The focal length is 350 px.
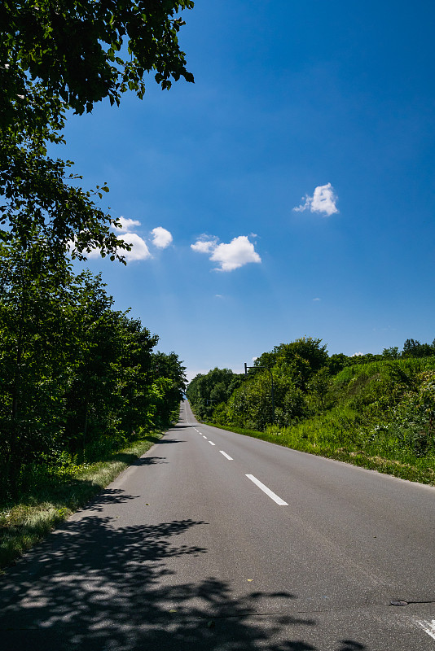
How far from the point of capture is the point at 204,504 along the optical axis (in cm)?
653

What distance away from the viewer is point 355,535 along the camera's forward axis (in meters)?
4.59

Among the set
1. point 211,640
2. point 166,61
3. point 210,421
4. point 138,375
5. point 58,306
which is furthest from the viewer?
point 210,421

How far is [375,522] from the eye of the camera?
16.6ft

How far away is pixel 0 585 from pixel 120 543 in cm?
147

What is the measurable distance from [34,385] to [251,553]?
5549mm

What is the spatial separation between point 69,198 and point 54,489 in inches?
238

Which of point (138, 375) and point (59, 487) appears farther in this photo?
point (138, 375)

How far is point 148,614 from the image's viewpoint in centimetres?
287

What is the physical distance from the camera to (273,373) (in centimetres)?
3950

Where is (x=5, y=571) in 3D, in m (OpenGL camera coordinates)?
(-2.27, -2.64, -3.79)

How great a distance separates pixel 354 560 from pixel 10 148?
25.7 feet

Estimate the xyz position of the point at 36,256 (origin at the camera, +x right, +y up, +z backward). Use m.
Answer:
(-3.61, 1.37, -7.05)

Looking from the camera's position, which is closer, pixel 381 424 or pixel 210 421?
pixel 381 424

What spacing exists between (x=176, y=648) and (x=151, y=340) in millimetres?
25470

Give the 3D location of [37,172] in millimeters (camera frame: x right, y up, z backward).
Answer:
(-3198, 2734, -6297)

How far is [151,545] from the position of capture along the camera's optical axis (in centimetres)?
447

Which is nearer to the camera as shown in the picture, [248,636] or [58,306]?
[248,636]

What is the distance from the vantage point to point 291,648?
7.86 ft

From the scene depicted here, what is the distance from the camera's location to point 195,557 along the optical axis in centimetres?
406

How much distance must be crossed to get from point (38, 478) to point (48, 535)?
3.66 meters

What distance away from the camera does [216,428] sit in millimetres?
47500

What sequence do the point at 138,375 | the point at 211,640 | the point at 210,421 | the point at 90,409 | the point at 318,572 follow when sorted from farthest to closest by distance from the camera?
the point at 210,421 → the point at 138,375 → the point at 90,409 → the point at 318,572 → the point at 211,640
